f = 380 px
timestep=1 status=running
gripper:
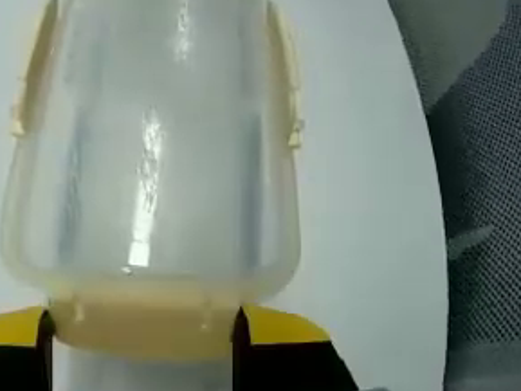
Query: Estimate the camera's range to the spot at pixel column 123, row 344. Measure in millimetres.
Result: 114 mm
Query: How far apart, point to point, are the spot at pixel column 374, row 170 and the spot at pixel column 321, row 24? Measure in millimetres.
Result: 124 mm
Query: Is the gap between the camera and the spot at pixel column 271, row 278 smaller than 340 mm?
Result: Yes
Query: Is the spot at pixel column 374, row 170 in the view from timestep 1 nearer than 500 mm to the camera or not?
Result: Yes
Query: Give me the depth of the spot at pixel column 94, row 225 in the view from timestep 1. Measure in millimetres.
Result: 176 mm
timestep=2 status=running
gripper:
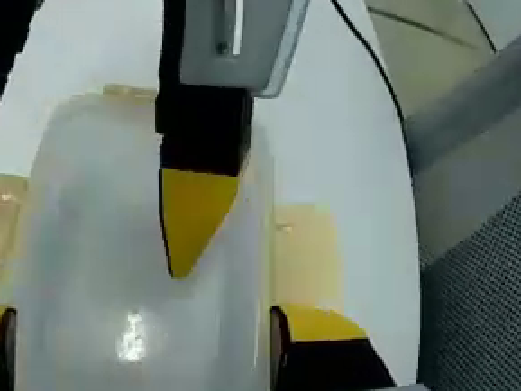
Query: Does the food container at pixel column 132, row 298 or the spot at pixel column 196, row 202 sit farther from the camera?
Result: The food container at pixel column 132, row 298
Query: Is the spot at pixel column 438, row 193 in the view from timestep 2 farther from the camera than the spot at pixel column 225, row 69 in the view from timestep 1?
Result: Yes
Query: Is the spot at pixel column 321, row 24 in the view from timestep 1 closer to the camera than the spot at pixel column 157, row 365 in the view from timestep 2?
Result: No
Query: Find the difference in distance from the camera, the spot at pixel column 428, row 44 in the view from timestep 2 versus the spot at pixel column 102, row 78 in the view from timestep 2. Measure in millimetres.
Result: 1751 mm
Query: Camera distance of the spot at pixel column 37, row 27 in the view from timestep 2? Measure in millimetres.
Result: 270 mm
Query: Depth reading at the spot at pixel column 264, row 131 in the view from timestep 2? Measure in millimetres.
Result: 270 mm
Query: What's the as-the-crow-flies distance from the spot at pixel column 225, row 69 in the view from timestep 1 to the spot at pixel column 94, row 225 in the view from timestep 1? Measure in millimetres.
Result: 117 mm
